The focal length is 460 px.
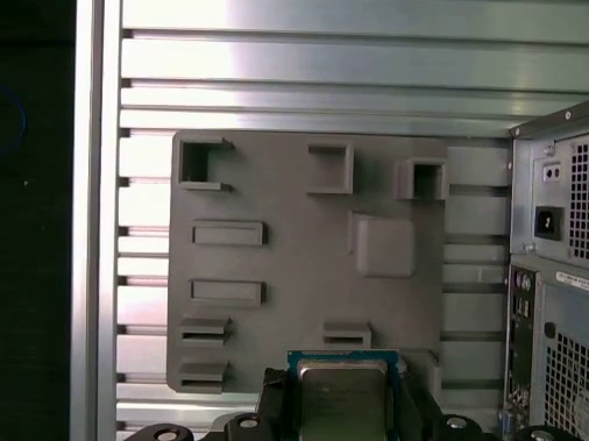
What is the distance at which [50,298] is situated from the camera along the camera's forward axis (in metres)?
1.237

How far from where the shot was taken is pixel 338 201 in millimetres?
364

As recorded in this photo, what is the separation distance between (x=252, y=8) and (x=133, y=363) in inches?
11.96

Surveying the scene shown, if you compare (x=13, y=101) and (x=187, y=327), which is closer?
(x=187, y=327)

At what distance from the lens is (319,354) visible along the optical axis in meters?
0.156

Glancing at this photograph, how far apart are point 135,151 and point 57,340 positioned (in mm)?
1061

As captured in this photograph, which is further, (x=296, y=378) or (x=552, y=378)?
(x=552, y=378)

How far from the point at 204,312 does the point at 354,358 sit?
0.235 meters

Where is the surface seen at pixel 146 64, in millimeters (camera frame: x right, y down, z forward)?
(-119, -126, 373)

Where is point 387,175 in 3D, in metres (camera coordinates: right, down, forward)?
(0.074, -0.036, 0.363)

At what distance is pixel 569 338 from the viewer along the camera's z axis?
273 millimetres

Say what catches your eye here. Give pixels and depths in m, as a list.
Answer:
- slatted aluminium table (295, 40): 0.367 m
- cpu (342, 398): 0.151 m
- parts tray (295, 191): 0.365 m

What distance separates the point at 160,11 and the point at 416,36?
208 mm

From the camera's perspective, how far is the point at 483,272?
36.9 centimetres

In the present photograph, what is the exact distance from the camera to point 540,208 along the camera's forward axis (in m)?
0.333

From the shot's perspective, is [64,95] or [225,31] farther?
[64,95]

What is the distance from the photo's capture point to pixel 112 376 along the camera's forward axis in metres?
0.384

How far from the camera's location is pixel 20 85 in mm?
1222
